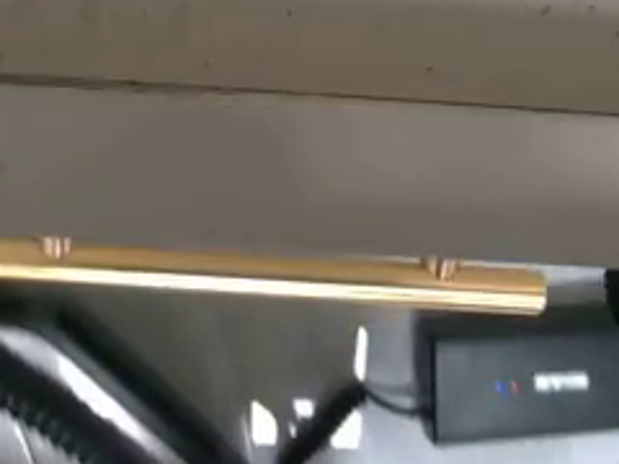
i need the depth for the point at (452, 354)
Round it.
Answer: Approximately 67cm.
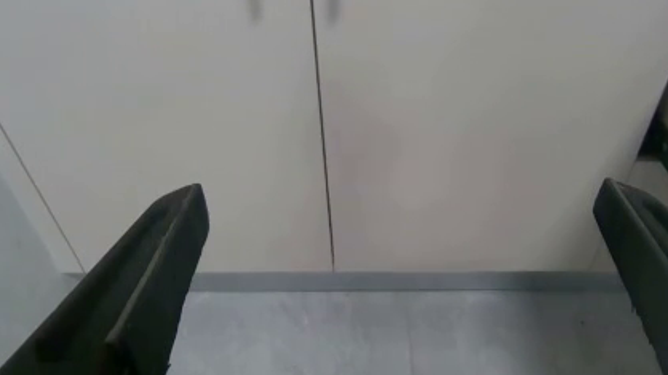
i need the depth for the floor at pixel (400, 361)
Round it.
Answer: Approximately 82cm.
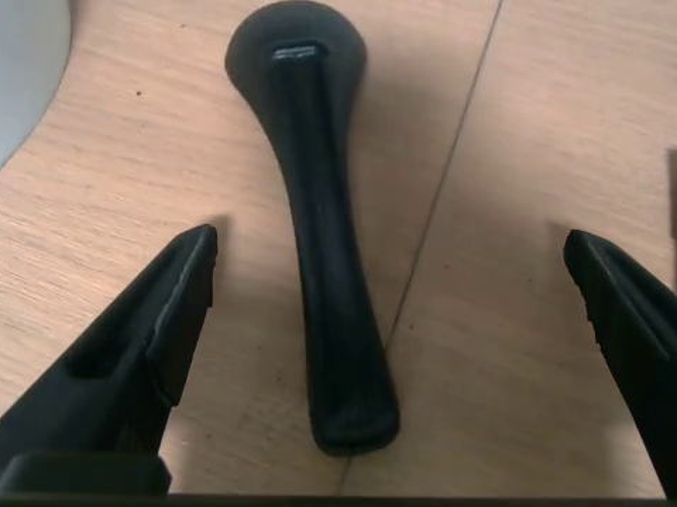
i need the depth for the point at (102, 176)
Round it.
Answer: Approximately 15cm.
